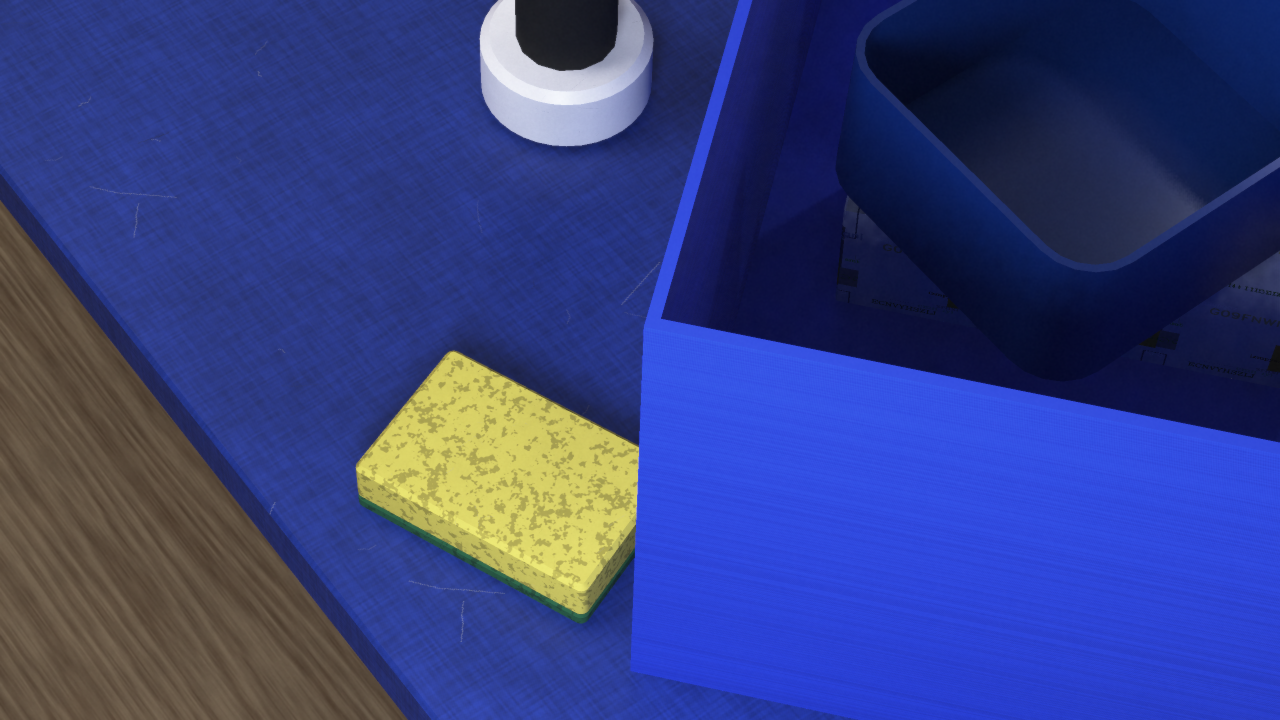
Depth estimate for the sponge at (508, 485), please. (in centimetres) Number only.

117

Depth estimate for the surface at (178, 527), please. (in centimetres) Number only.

229

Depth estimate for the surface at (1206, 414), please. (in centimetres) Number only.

122

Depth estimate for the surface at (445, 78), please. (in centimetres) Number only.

132

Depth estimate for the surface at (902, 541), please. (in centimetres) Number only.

103

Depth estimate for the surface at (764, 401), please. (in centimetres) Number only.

99

